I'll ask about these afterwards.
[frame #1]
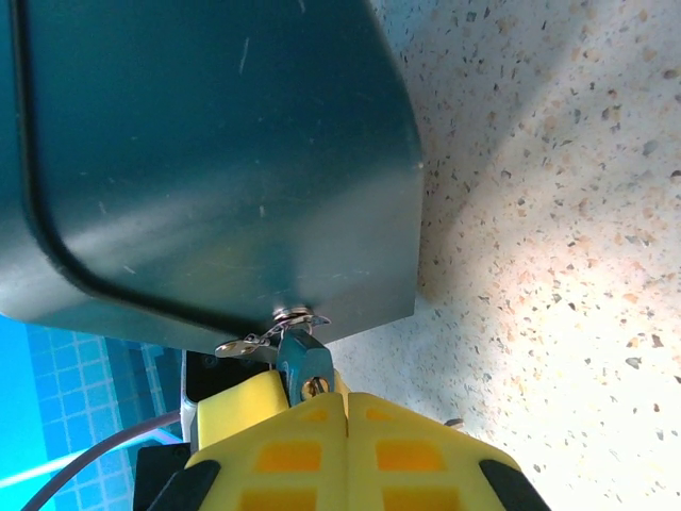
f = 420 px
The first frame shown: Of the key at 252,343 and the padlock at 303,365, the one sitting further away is the key.
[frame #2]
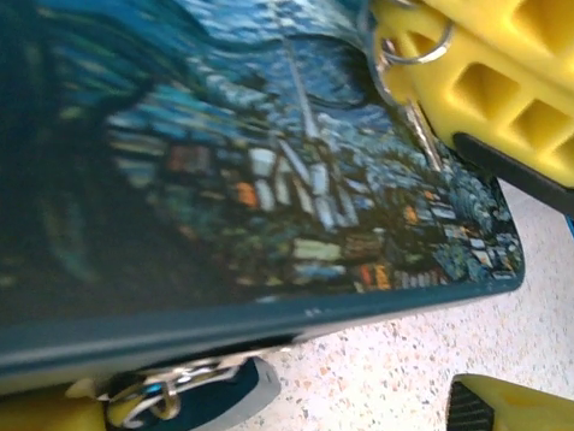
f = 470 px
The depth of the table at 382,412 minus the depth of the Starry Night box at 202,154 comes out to 11.9 cm.
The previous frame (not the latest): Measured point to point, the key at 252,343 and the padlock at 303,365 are 3.6 cm apart.
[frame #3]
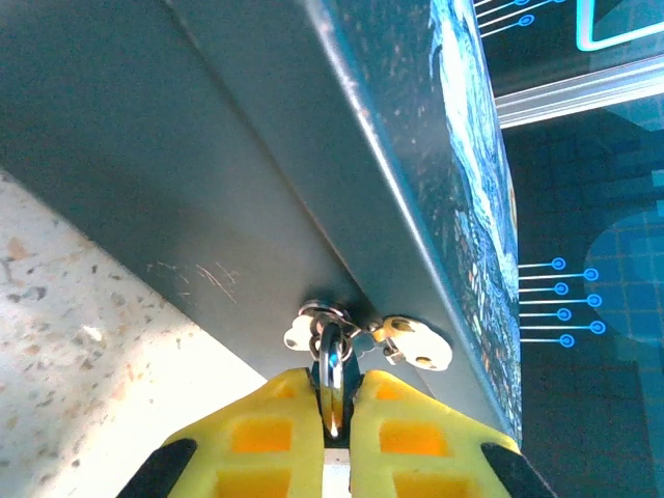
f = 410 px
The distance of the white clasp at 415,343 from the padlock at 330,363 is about 2.1 cm.
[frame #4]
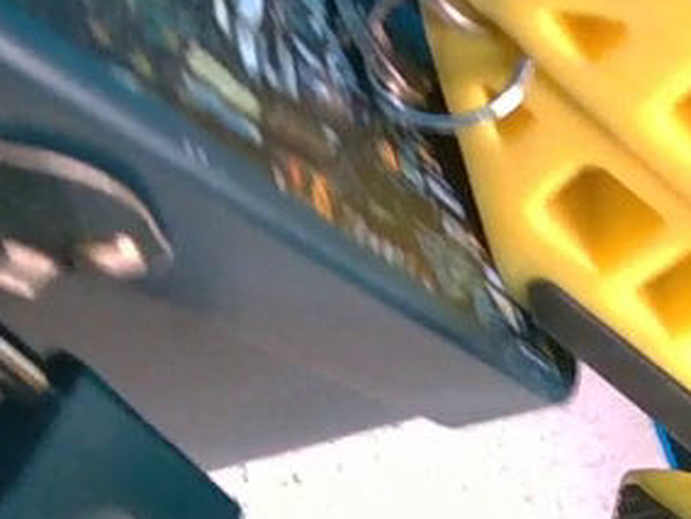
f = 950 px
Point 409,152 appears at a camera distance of 9.6 cm.
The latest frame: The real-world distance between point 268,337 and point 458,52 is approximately 3.2 cm.
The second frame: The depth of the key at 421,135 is 8.8 cm.
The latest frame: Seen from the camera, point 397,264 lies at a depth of 8.6 cm.
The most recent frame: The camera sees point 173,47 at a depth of 6.7 cm.
